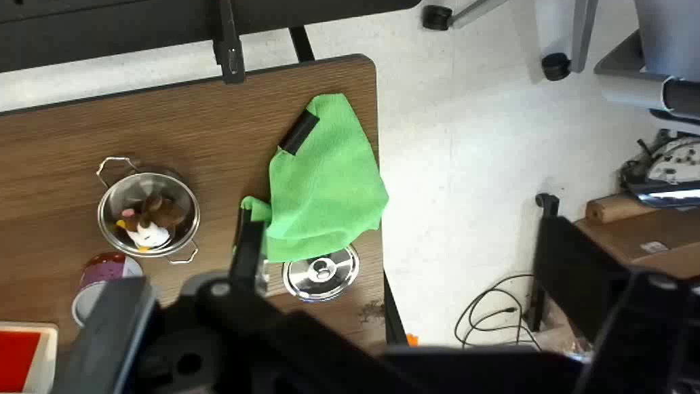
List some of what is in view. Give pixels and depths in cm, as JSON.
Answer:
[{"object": "lid", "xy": [321, 273], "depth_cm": 61.4}, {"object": "cloth", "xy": [329, 185], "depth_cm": 53.0}, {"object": "pot", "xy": [123, 195], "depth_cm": 49.3}]

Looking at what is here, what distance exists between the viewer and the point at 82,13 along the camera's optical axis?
0.392 m

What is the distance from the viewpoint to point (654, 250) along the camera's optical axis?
159.3 cm

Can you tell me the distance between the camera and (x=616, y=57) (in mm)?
888

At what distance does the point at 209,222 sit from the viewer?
0.547 metres

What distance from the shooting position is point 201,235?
21.65 inches

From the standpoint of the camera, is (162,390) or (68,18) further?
(68,18)

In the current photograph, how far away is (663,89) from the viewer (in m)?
0.758

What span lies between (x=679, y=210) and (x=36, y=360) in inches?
75.32

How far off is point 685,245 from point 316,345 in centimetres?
184.6

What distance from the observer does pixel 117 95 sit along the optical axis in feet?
1.510

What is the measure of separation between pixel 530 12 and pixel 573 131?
0.426 metres

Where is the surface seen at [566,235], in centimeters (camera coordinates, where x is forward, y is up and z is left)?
(14.1, -1.1, -5.9)

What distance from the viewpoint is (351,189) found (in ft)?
1.788

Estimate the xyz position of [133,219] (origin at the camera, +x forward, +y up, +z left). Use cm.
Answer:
(48.8, -2.3, 21.7)

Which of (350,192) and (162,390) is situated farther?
(350,192)

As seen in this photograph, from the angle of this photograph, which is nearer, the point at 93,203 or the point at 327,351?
the point at 327,351

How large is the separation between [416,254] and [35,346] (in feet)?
4.084
